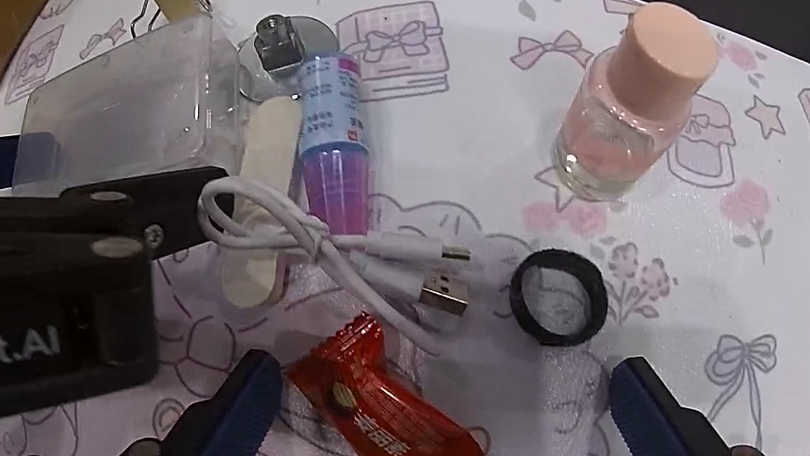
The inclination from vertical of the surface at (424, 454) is 79°.
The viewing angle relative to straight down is 18°.
